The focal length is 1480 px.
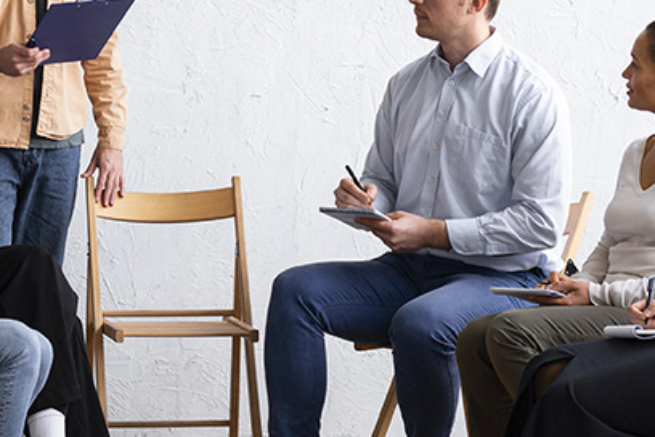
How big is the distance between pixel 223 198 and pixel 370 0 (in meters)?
0.90

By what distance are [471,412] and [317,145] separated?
1.54m

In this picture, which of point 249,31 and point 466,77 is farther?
point 249,31

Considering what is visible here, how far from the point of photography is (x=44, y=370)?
3.37 meters

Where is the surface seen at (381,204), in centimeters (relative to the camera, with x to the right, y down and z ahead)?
(15, -4, 413)

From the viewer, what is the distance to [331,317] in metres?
3.89

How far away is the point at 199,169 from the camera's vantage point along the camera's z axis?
4891 mm

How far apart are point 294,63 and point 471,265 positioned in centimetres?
124

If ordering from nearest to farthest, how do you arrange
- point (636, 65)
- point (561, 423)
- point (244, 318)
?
point (561, 423)
point (636, 65)
point (244, 318)

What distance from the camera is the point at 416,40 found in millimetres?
4919

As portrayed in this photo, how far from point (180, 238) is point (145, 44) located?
0.65m

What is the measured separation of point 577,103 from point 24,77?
1.89 m

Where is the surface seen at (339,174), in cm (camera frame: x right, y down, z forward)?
(4, -15, 494)

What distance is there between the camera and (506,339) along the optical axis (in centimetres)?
345

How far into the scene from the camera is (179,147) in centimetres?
487

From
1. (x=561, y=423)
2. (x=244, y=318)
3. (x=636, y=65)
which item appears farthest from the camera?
(x=244, y=318)

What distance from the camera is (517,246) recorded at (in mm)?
3857

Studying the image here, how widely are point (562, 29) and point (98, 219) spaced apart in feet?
5.46

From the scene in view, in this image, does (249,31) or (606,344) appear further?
(249,31)

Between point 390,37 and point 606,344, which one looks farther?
point 390,37

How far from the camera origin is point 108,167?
14.4ft

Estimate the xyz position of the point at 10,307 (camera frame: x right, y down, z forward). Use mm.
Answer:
(-776, 218, 3596)

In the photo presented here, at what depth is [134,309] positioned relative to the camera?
4.94 meters
